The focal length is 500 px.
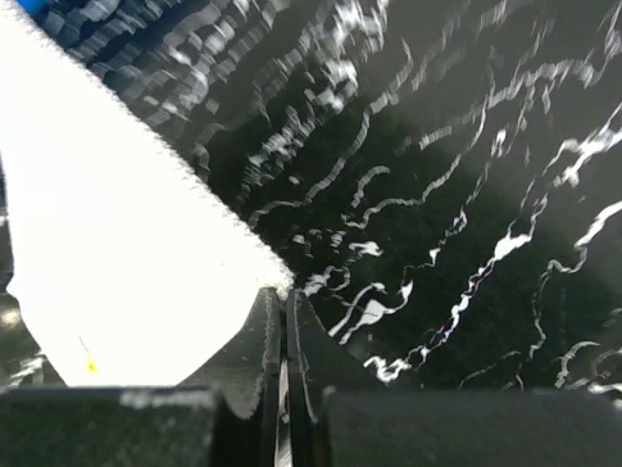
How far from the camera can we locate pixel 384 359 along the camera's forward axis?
36.6cm

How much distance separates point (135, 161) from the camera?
192 millimetres

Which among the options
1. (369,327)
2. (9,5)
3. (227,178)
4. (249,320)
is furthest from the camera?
(227,178)

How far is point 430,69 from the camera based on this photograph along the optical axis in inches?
16.15

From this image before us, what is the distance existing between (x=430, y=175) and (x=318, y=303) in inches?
5.14

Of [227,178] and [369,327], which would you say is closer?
[369,327]

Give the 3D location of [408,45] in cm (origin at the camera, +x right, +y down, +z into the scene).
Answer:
(8.0, -15.5, 41.8)

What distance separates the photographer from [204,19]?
45.6cm

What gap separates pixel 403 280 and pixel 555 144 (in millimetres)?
153

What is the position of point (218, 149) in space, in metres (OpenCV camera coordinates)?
(-0.079, -0.071, 0.424)

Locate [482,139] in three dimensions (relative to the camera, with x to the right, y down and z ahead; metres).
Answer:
(0.132, -0.072, 0.391)

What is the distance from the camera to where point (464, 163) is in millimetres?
389

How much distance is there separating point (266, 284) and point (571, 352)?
0.282 m

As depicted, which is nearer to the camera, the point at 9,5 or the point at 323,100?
the point at 9,5

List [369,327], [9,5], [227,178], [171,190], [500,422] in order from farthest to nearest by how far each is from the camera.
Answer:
[227,178] → [369,327] → [9,5] → [171,190] → [500,422]

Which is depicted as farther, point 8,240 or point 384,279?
point 8,240

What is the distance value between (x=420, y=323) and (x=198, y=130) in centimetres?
24.3

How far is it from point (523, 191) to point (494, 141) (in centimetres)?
4.5

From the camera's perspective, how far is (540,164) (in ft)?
1.246

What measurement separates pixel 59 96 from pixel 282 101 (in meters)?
0.244

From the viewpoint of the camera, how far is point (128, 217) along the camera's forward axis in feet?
0.663

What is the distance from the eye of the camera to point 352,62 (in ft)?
1.386

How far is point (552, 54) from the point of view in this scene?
397 mm
